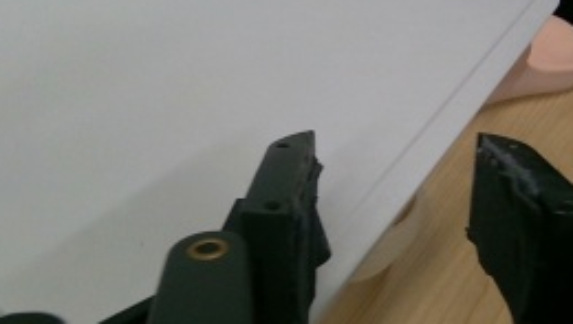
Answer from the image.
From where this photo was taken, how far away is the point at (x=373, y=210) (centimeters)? 12.5 centimeters
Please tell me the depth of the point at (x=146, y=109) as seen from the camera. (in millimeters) 136 millimeters
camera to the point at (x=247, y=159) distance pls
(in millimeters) 132 millimeters
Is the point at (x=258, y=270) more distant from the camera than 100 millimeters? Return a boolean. False
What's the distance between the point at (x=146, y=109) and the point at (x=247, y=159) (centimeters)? 3.1 centimeters
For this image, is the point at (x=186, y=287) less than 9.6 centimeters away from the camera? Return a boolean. True
